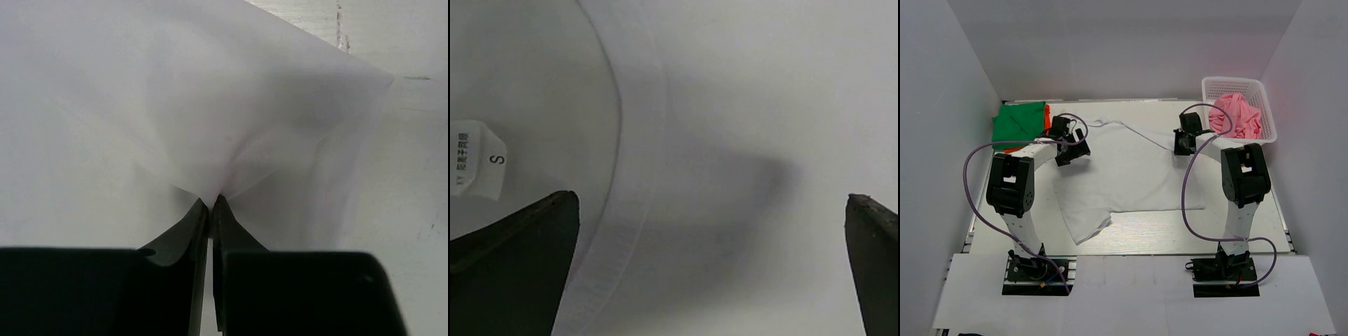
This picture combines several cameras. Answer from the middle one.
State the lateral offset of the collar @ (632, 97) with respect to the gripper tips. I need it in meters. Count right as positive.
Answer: -0.025
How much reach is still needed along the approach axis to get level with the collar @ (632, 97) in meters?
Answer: 0.027
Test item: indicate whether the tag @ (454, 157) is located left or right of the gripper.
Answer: left
